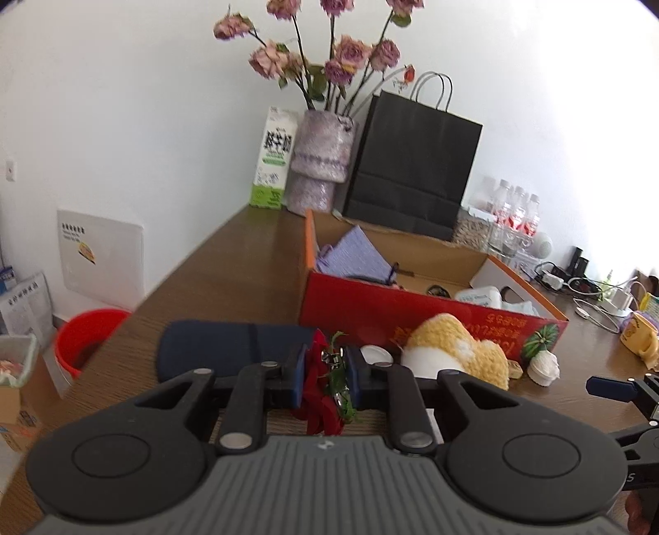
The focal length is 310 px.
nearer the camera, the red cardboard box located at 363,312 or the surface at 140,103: The red cardboard box located at 363,312
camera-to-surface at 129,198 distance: 780 mm
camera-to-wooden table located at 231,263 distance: 398 mm
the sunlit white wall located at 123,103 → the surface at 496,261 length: 1039 mm
